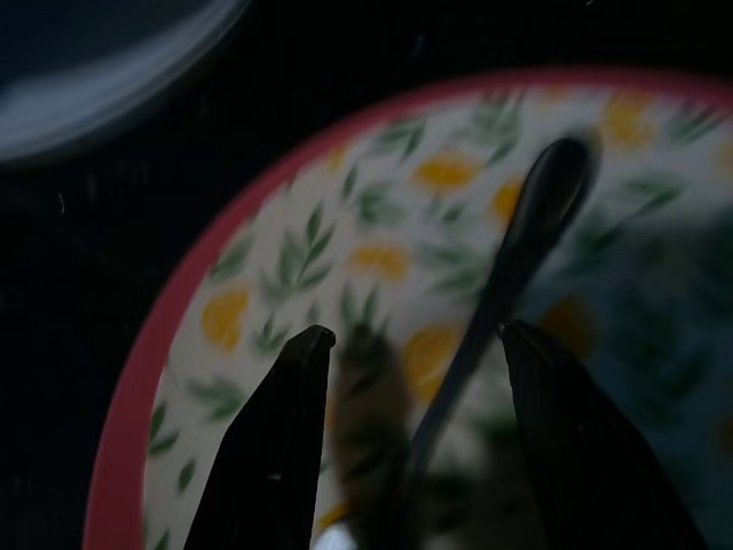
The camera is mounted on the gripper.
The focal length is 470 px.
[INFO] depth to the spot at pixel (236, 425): 7.7 cm
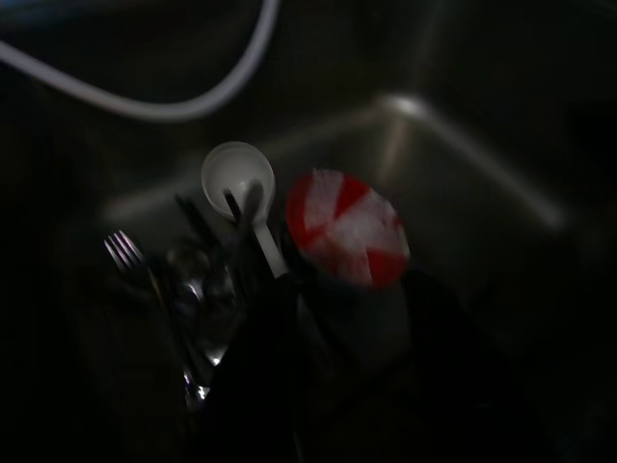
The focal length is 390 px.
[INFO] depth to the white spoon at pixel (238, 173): 34.6 cm
